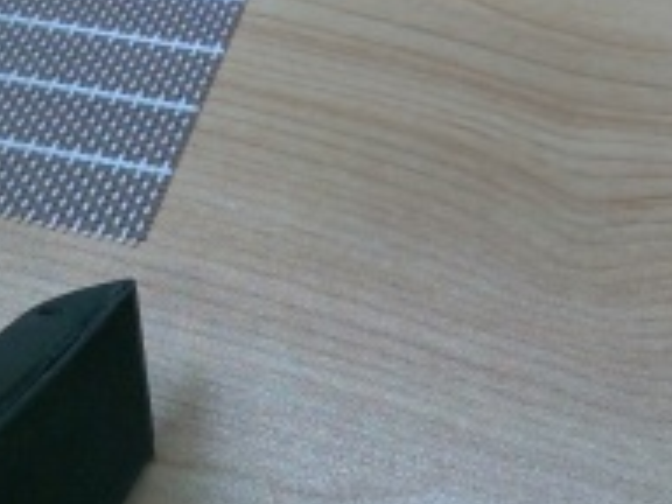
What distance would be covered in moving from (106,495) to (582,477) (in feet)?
0.186

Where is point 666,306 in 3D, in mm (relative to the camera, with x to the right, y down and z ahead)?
(47, 8, 104)

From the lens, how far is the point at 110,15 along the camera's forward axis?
139 mm

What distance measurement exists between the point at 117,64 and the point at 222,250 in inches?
1.64

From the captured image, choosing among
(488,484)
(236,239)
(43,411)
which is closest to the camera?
(43,411)

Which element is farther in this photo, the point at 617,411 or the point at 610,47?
the point at 610,47

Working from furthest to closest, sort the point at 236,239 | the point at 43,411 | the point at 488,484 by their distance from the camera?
1. the point at 236,239
2. the point at 488,484
3. the point at 43,411

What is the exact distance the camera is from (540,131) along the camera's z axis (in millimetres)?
120

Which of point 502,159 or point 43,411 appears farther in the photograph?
point 502,159

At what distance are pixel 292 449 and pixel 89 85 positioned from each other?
0.071 m

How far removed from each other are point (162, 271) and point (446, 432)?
4.7 centimetres

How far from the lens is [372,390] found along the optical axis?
0.335 ft

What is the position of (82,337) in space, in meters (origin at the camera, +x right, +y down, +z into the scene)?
(-0.024, 0.008, 0.075)

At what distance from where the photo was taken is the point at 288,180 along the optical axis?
4.70 inches

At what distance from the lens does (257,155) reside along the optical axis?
0.122 m

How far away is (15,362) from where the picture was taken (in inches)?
2.78

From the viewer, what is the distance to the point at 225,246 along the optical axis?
11.5 cm

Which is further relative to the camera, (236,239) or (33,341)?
(236,239)

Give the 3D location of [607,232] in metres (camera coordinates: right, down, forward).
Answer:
(0.041, -0.003, 0.110)

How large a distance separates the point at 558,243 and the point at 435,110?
0.100 ft

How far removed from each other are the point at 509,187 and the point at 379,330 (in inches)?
1.21

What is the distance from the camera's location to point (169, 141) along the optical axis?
12.5 centimetres

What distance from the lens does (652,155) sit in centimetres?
11.6
